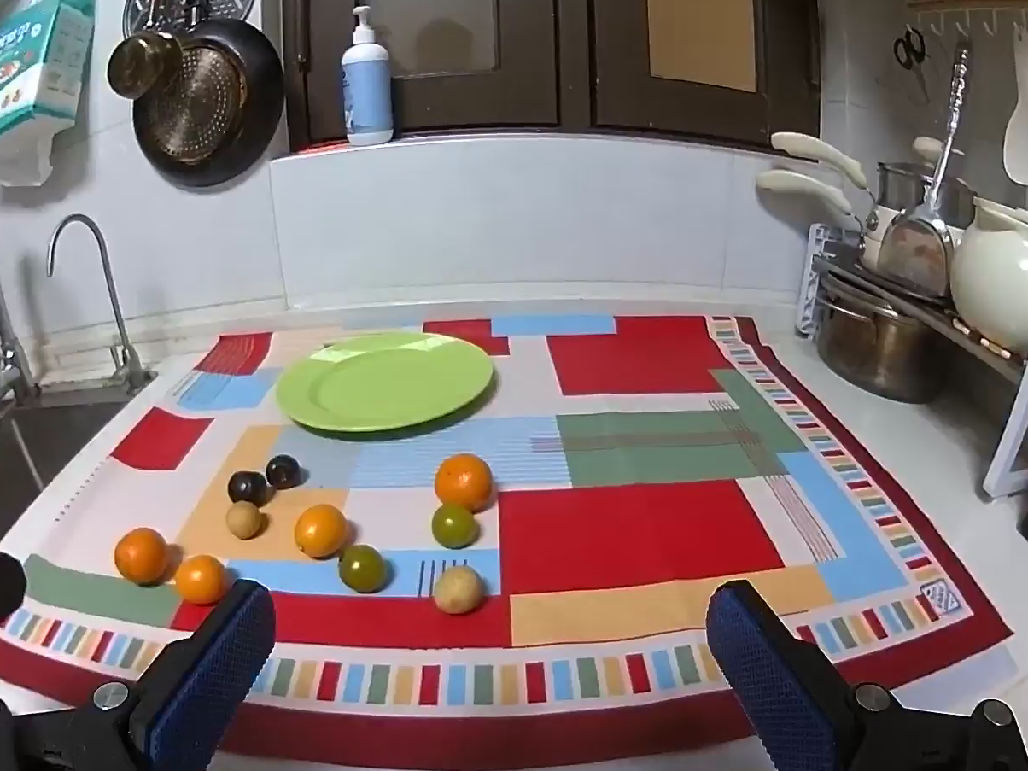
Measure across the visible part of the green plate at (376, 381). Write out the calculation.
Actual span ≈ 21.9 cm
Opposite edges: (276, 396), (492, 365)
Apparent span = √((492 - 276)² + (396 - 365)²) = 218 px
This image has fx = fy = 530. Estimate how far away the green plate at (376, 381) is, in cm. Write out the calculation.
Depth = focal length × actual span / apparent span = 530 × 21.9 / 218 = 53.2 cm
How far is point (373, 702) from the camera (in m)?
0.234
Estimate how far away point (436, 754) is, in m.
0.208
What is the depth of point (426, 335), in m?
0.605
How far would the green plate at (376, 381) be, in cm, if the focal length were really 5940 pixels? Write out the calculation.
Depth = focal length × actual span / apparent span = 5940 × 21.9 / 218 = 596.7 cm
